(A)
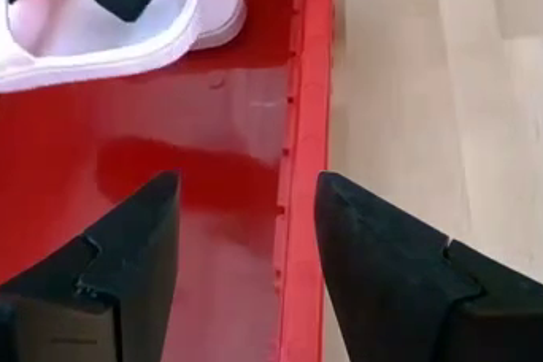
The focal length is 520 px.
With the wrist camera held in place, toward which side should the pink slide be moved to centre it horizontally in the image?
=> right
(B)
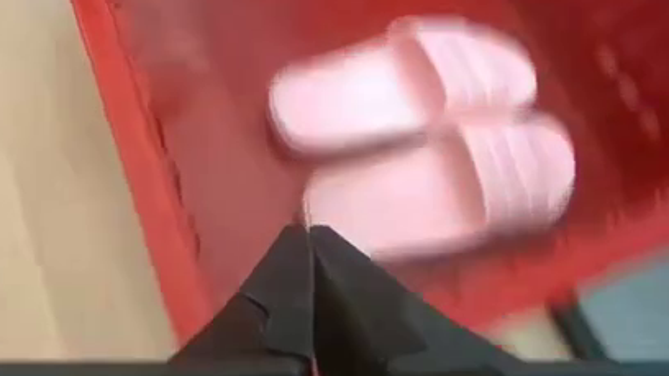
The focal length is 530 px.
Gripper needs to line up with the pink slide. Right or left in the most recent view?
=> right
